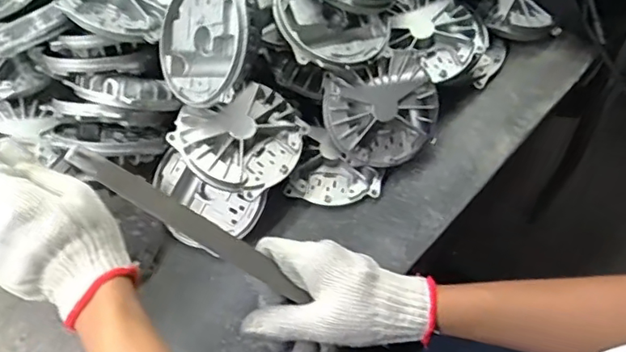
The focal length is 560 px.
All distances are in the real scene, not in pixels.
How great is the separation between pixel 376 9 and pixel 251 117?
0.150 meters

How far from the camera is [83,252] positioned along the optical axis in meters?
0.433

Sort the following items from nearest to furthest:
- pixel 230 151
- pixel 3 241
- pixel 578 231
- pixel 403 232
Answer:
pixel 3 241 < pixel 230 151 < pixel 403 232 < pixel 578 231

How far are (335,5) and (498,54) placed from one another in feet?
0.718

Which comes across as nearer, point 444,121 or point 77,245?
point 77,245

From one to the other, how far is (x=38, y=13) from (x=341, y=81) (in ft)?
1.001

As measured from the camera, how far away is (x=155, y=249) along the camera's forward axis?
0.518m

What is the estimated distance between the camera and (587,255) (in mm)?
1460

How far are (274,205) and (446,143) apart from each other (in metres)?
0.192

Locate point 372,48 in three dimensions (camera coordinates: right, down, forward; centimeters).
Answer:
(5.4, -11.7, 50.6)

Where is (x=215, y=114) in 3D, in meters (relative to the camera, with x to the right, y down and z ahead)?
(-0.085, -0.054, 0.486)

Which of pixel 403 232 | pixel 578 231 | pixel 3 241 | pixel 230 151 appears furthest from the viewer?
pixel 578 231

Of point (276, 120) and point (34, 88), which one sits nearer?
point (276, 120)

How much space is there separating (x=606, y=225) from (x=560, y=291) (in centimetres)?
111.7

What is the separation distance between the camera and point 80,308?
0.419m

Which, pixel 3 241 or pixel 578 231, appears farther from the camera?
pixel 578 231

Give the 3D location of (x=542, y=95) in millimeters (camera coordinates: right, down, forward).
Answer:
(247, -87, 597)

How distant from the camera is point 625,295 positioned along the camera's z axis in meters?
0.439

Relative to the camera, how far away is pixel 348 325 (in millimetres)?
430

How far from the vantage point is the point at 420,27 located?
0.556m

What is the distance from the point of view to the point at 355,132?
0.519 meters

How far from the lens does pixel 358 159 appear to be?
20.91 inches

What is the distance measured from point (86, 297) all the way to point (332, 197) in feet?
0.786
